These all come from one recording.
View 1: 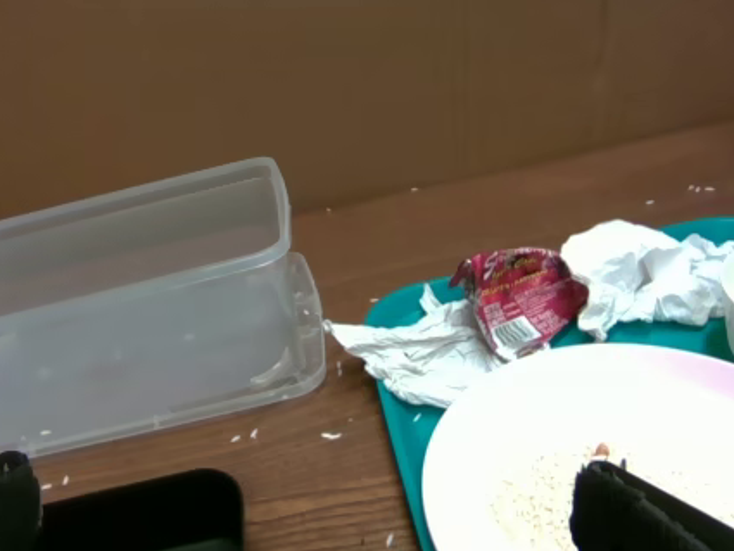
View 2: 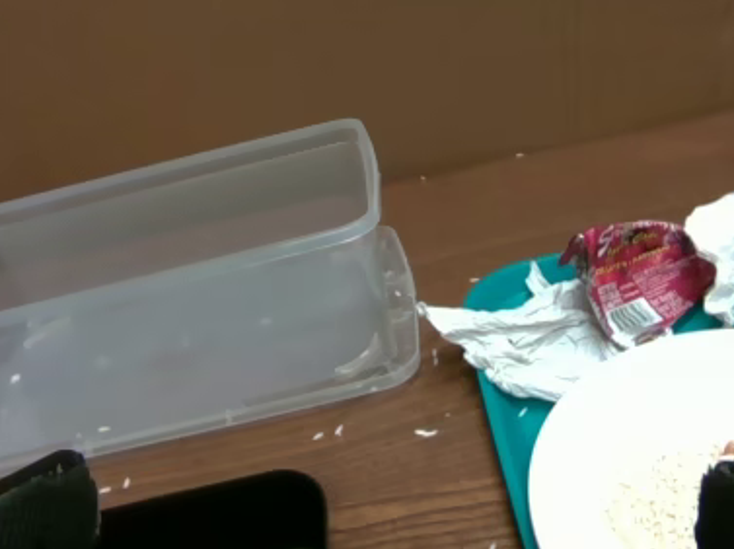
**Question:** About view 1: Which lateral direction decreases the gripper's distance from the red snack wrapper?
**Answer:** right

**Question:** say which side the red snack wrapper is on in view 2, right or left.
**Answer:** right

